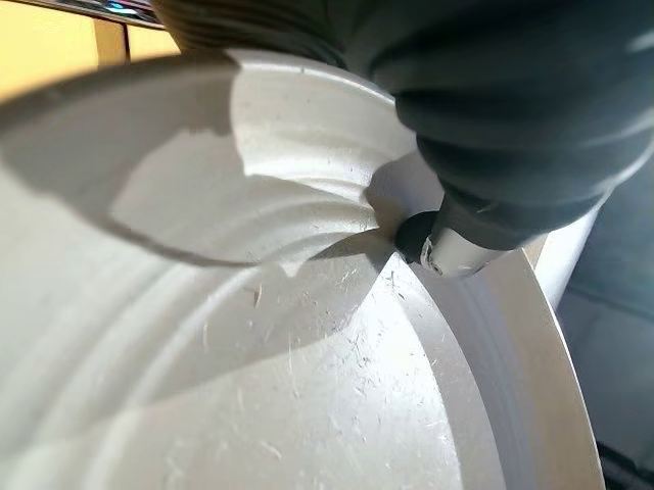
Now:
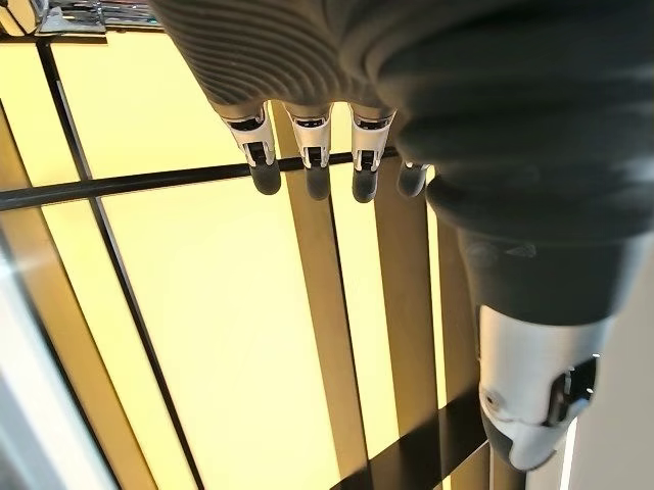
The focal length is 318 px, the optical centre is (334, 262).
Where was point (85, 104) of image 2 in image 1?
out of view
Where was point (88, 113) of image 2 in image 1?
out of view
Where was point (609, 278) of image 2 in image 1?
on the gripper
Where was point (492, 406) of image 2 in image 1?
moved
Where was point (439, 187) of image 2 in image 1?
on the gripper
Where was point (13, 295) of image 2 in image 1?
out of view
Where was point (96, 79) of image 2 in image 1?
out of view
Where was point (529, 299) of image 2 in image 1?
on the gripper
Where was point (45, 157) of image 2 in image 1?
out of view
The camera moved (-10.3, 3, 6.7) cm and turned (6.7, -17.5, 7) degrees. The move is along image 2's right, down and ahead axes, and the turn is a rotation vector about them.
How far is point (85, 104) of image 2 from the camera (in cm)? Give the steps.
In image 1: out of view, so can't triangulate
Estimated depth ~ 24.7 cm
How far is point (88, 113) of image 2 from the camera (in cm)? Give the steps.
In image 1: out of view, so can't triangulate
Estimated depth ~ 24.9 cm
